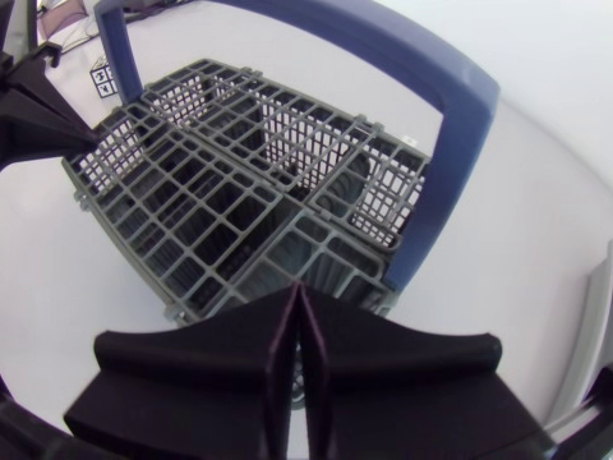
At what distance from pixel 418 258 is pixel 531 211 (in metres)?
0.321

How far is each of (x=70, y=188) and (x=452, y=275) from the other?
0.450 m

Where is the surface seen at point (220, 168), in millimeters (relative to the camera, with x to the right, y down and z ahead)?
(-42, -30, 136)

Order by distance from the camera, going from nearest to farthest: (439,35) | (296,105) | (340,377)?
(340,377) → (296,105) → (439,35)

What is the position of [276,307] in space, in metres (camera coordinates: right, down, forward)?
(-0.008, 0.020, 0.073)

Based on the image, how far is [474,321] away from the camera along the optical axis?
0.745 ft

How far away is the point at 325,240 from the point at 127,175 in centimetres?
10.8

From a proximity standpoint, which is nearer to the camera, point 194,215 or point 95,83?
point 194,215

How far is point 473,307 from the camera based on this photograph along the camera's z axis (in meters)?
0.233

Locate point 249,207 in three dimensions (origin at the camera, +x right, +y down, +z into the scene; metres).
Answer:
(-0.026, -0.010, 0.130)

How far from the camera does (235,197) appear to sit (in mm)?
133

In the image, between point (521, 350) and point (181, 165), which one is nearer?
point (181, 165)

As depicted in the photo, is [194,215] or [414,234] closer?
[414,234]

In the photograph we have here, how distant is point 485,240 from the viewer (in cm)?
26.8

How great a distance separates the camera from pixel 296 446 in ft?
0.571

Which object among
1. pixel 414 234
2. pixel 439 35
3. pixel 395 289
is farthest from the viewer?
pixel 439 35

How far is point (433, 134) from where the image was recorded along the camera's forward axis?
0.346m

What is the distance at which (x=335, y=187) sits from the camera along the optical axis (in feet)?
0.436

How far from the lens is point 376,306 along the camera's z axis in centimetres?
10.9

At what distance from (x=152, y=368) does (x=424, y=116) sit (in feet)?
1.369

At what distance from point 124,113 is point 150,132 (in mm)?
54

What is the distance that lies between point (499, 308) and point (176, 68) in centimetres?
57.6

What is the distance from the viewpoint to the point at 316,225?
4.74 inches
